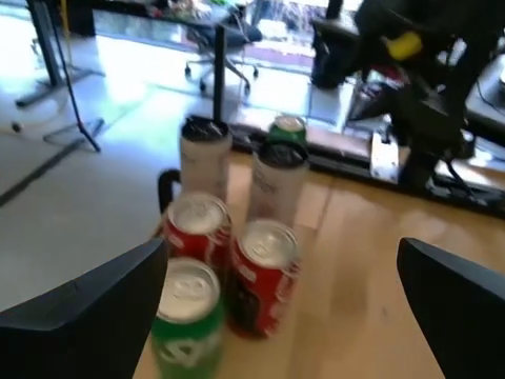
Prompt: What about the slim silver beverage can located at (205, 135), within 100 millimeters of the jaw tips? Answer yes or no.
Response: No.

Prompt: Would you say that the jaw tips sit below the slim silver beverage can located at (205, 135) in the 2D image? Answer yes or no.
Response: Yes.

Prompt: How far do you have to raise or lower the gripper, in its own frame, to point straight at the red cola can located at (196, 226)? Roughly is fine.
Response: The gripper's vertical error to the red cola can located at (196, 226), expressed in its own frame, is 3 inches down.

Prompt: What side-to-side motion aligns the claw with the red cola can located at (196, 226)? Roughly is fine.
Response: For the red cola can located at (196, 226): 2 inches to the left.

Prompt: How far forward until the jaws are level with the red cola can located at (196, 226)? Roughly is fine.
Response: 7 inches in the pointing direction.

